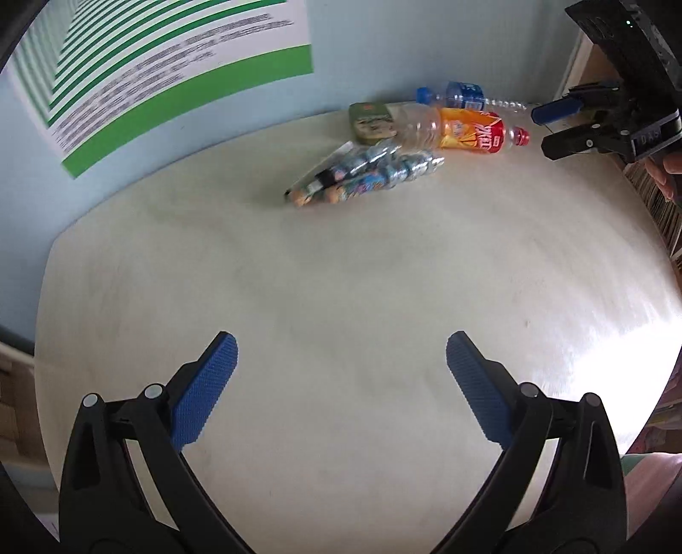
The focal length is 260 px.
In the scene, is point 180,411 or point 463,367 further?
point 463,367

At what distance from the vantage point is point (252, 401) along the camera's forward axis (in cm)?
21.0

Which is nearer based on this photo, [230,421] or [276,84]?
[230,421]

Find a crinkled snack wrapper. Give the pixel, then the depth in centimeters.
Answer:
(362, 173), 29.6 centimeters

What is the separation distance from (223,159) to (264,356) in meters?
0.313

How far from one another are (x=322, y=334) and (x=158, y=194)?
1.152 feet

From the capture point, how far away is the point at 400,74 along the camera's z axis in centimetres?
37.1

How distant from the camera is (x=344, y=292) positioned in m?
0.258

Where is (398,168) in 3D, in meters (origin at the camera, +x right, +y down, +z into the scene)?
(0.067, -0.119, 0.292)

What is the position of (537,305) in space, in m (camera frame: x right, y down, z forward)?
(0.225, 0.043, 0.240)

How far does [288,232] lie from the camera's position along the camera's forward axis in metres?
0.293

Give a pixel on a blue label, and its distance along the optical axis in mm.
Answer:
(465, 96), 335 mm

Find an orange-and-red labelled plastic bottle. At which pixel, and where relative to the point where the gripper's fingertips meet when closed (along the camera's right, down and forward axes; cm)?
(465, 128), offset (16.8, -22.5, 16.3)

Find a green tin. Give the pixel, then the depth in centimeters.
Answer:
(371, 119), 34.6 centimeters

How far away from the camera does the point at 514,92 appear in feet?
1.380

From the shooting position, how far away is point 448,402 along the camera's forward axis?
0.204m

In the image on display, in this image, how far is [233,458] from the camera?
7.19 inches

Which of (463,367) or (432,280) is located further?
(432,280)

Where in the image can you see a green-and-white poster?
[171, 64]

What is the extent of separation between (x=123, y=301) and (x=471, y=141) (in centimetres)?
52.3

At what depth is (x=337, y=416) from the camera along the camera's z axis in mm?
204

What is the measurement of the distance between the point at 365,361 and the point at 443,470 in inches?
5.29

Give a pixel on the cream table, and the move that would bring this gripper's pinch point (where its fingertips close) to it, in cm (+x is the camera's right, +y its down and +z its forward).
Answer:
(341, 277), offset (0.0, -2.5, 13.5)
